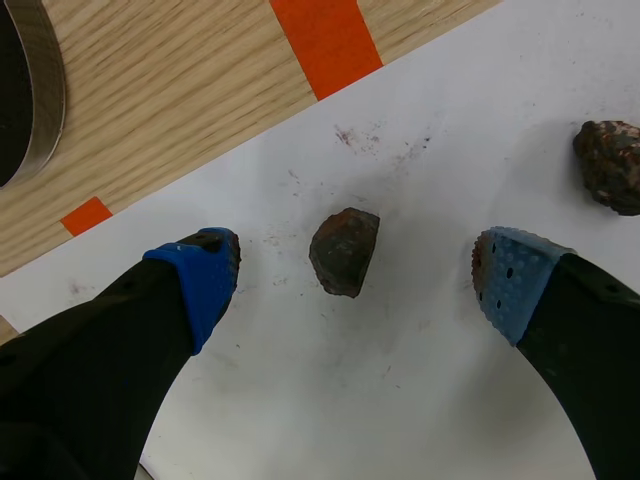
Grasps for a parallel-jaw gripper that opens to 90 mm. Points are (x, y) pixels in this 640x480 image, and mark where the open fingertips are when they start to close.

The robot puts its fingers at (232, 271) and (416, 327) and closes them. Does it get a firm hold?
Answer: No

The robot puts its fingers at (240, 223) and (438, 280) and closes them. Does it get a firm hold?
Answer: Yes

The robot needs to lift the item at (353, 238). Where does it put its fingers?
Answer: [[279, 229], [403, 262]]

